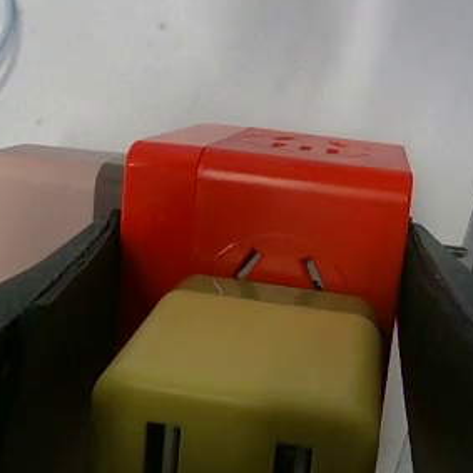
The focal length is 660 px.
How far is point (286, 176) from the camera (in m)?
0.13
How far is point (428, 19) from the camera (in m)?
0.27
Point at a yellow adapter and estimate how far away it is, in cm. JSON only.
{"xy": [236, 430], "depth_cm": 8.8}
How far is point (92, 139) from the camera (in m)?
0.24
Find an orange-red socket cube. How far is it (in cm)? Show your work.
Location: (269, 194)
Edge pixels: (122, 234), (406, 234)
Apparent span = 406 − 122 = 284 px
True span ≈ 5.7 cm
Distance from the camera = focal length × true span / apparent span = 660 × 5.7 / 284 = 13.2 cm
